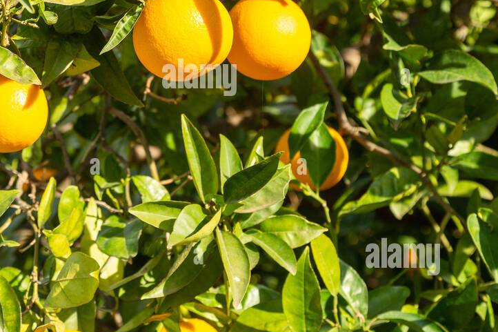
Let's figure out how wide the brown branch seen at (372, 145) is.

0.8 centimetres

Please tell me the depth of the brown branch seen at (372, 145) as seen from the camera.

106.6 centimetres

